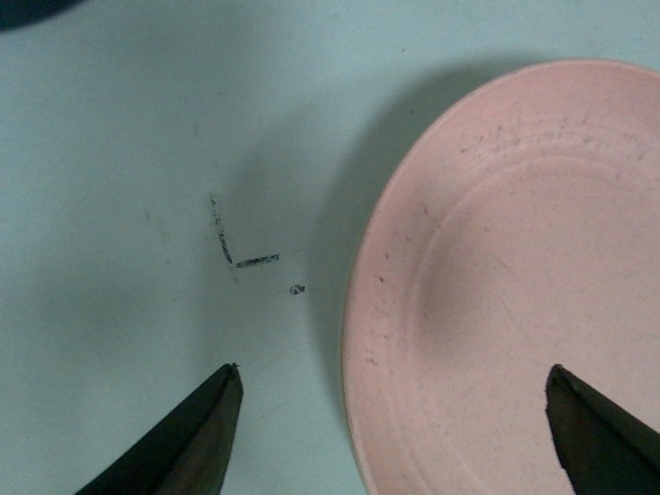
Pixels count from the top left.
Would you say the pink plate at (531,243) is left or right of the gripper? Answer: right
